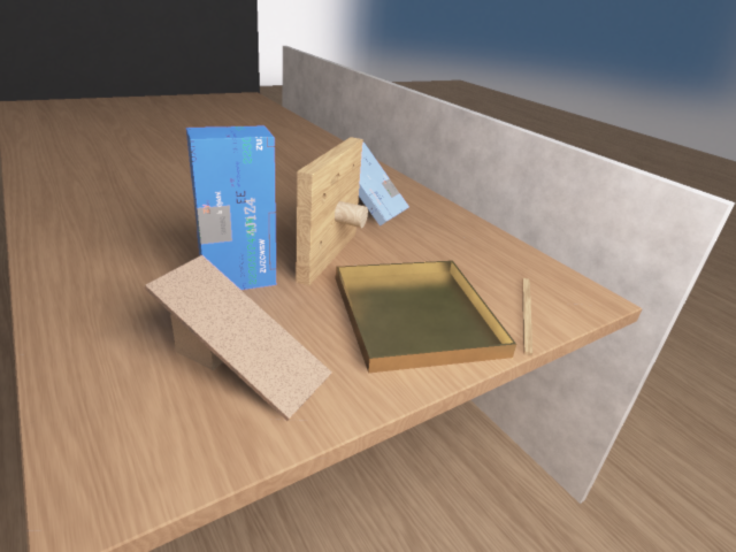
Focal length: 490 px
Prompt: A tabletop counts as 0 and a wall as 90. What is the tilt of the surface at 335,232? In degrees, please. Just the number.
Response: 90

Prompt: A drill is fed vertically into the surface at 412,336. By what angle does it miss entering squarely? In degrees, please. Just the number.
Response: 0

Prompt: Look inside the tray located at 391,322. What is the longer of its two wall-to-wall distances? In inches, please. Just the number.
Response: 9.0

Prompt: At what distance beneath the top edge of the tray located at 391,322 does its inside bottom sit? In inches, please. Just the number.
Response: 0.8

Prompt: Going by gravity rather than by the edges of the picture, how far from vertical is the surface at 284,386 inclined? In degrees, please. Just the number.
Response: 64

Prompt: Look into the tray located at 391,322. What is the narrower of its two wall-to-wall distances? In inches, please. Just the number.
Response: 8.1

